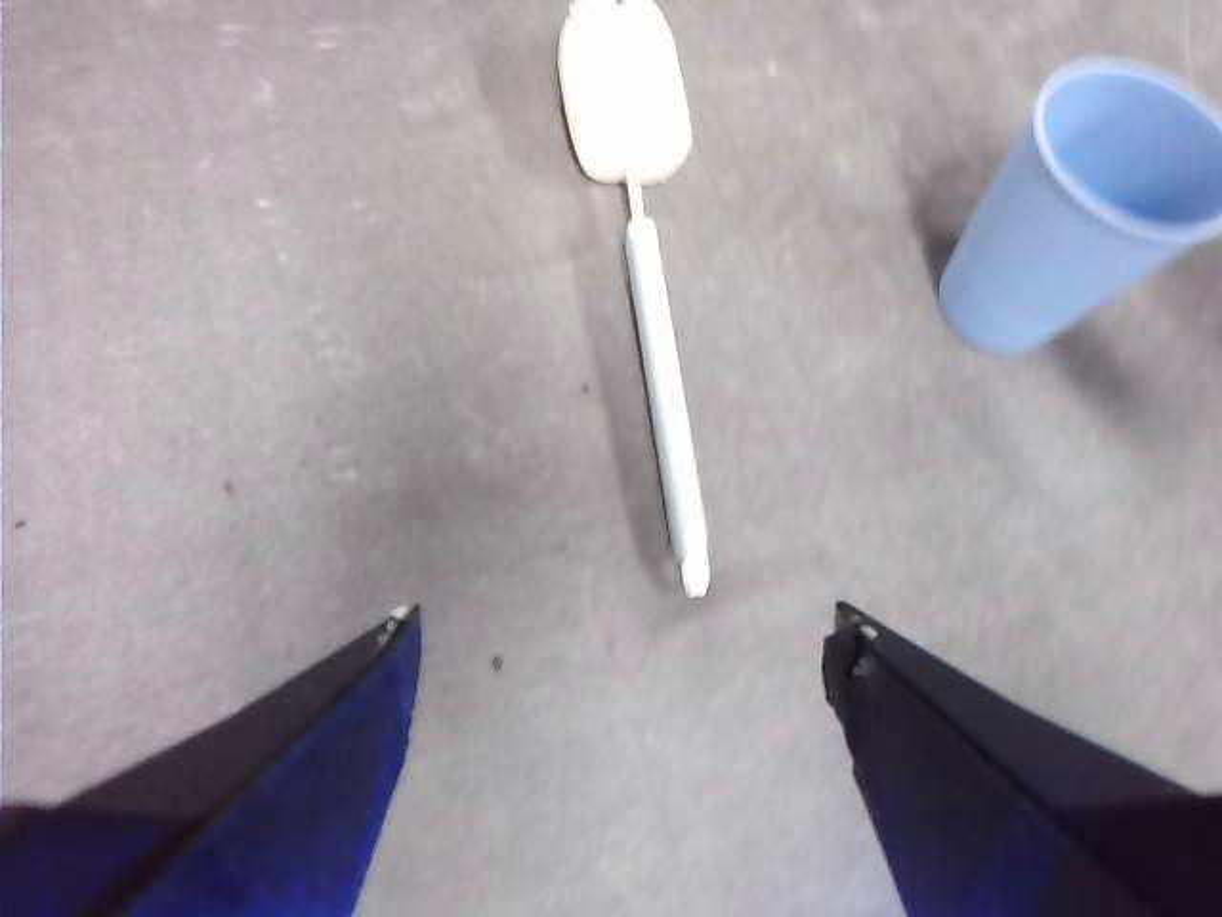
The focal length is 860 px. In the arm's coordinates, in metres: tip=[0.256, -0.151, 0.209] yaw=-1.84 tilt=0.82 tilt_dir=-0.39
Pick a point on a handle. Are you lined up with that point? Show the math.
Handle: at (655, 329)
Where the gripper would land, going straight down: (558, 780)
Offset right in the picture ≈ 0.035 m
Offset up in the picture ≈ 0.176 m
Picture right, in the arm's axes = (cos(yaw), sin(yaw)) = (cos(-1.84), sin(-1.84)) = (-0.266, -0.964)
Picture up, in the arm's axes = (-sin(yaw), cos(yaw)) = (0.964, -0.266)
Move = offset right × picture right + offset up × picture up = 0.035 × (-0.266, -0.964) + 0.176 × (0.964, -0.266) = (0.160, -0.081) m
Target = tip + move = (0.256, -0.151) + (0.160, -0.081) = (0.416, -0.232) m
Length of the move = √(0.160² + (-0.081)²) = 0.179 m
Lined up (within 0.02 m)? 0.179 ≥ 0.02, so no
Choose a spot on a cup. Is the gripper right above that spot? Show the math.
Cup: at (1072, 237)
Where the gripper would land, going straight down: (558, 780)
Offset right in the picture ≈ 0.183 m
Offset up in the picture ≈ 0.183 m
Picture right, in the arm's axes = (cos(yaw), sin(yaw)) = (cos(-1.84), sin(-1.84)) = (-0.266, -0.964)
Picture up, in the arm's axes = (-sin(yaw), cos(yaw)) = (0.964, -0.266)
Move = offset right × picture right + offset up × picture up = 0.183 × (-0.266, -0.964) + 0.183 × (0.964, -0.266) = (0.128, -0.225) m
Target = tip + move = (0.256, -0.151) + (0.128, -0.225) = (0.384, -0.376) m
Length of the move = √(0.128² + (-0.225)²) = 0.259 m
Lined up (within 0.02 m)? 0.259 ≥ 0.02, so no
